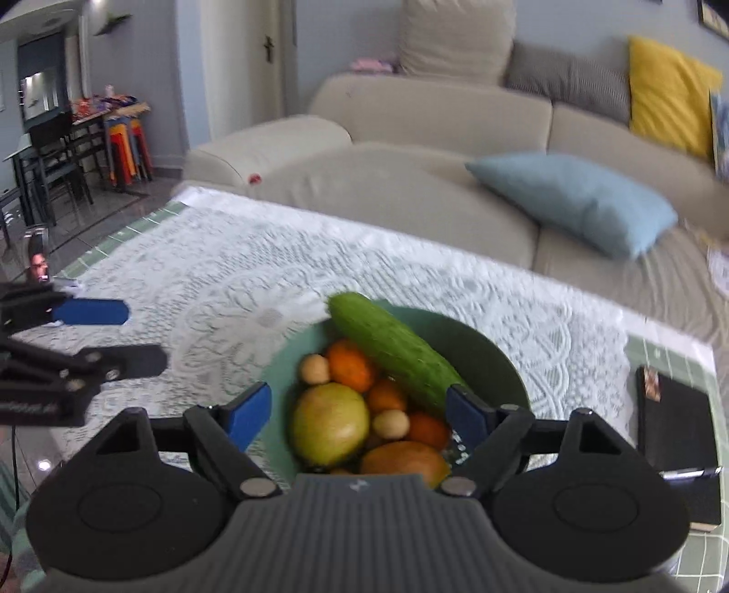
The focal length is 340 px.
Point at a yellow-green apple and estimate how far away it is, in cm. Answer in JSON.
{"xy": [330, 422], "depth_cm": 23.8}
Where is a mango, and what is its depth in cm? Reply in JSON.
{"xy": [403, 461], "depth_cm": 21.3}
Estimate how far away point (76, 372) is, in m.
0.110
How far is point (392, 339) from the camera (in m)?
0.256
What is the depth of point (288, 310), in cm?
42.4
